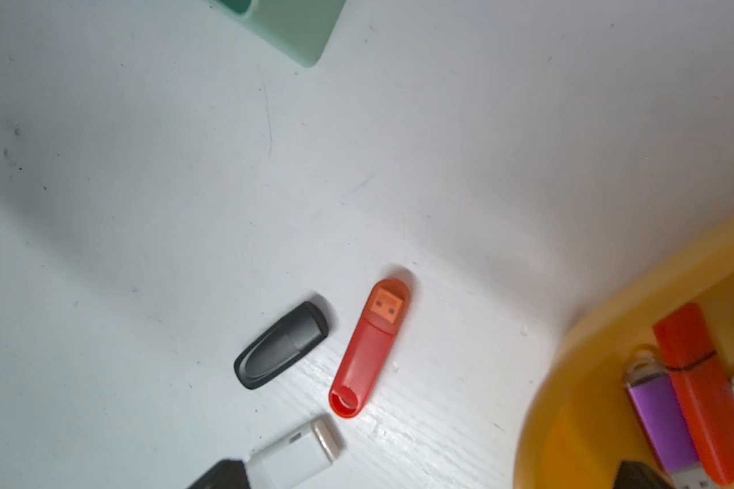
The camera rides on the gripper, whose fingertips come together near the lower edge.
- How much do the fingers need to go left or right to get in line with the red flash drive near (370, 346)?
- For the red flash drive near (370, 346): 0.8 inches to the left.
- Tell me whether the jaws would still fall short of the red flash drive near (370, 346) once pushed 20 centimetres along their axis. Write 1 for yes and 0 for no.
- 0
